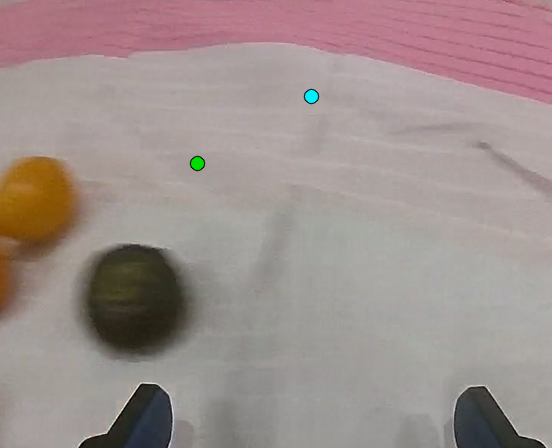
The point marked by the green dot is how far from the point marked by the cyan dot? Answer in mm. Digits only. 69
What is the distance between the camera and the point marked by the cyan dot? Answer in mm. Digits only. 229
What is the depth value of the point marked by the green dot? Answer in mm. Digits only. 206
